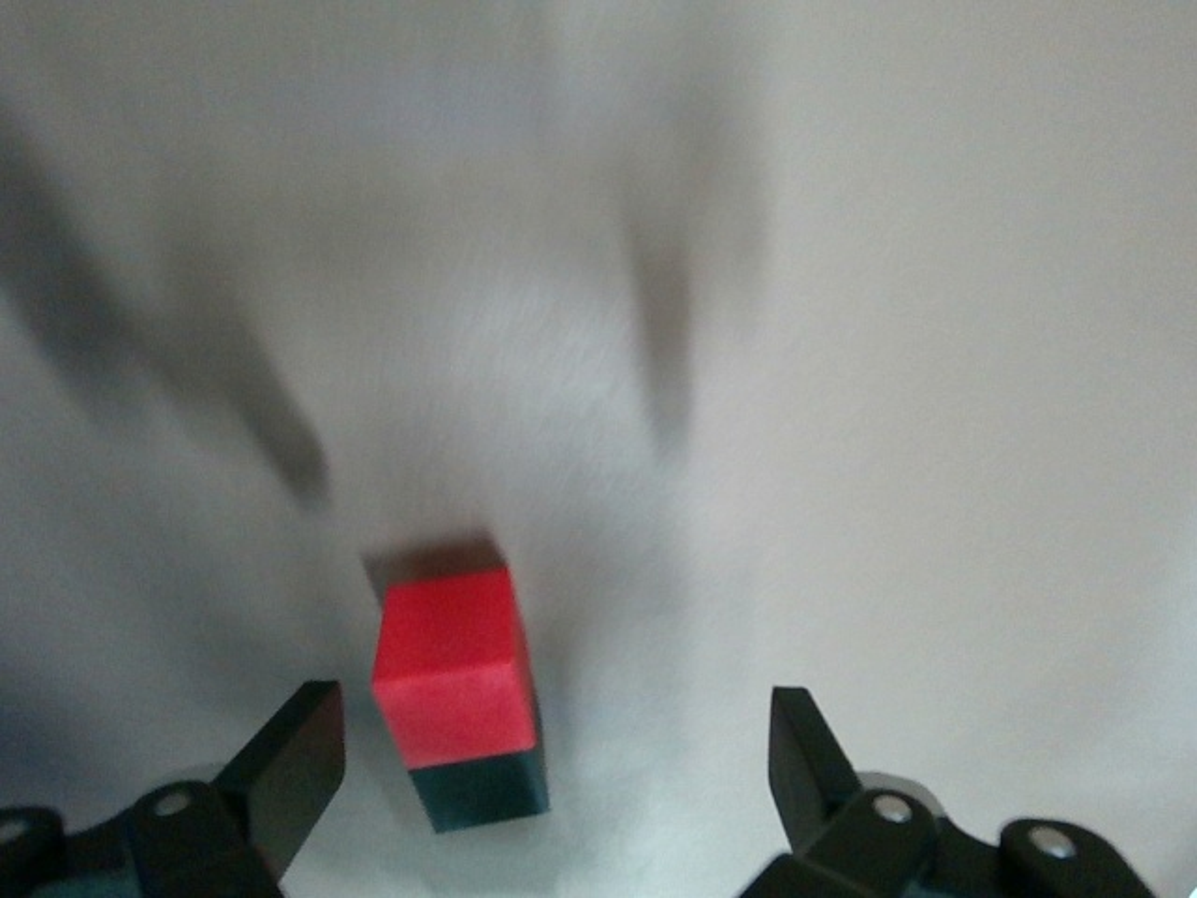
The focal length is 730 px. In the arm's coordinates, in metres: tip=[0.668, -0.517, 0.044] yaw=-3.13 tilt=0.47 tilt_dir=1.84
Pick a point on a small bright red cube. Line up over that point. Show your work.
Small bright red cube: pixel (447, 657)
Where the gripper would land: (544, 585)
Gap right in the picture ≈ -0.024 m
Gap up in the picture ≈ 0.014 m, after correcting for the viewing angle (in raw pixels, the point is below the landing spot)
Picture right, in the arm's axes = (cos(yaw), sin(yaw)) = (cos(-3.13), sin(-3.13)) = (-1.000, -0.012)
Picture up, in the arm's axes = (-sin(yaw), cos(yaw)) = (0.012, -1.000)
Move = gap right × picture right + gap up × picture up = -0.024 × (-1.000, -0.012) + 0.014 × (0.012, -1.000) = (0.024, -0.014) m
Target = tip + move = (0.668, -0.517) + (0.024, -0.014) = (0.692, -0.531) m
Length of the move = √(0.024² + (-0.014)²) = 0.028 m
Lined up before moving (within 0.02 m)? 0.028 ≥ 0.02, so no
